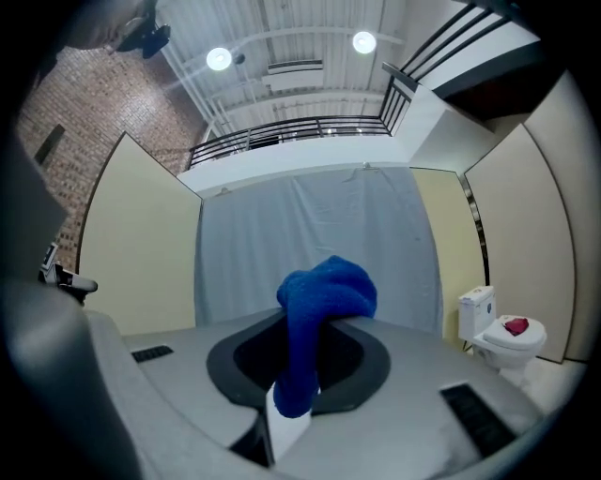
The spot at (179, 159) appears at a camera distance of 204.0 cm.
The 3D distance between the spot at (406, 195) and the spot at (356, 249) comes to 58.7 cm.
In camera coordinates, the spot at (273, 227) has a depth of 98.3 cm.
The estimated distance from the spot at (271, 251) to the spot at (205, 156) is 296.1 cm.
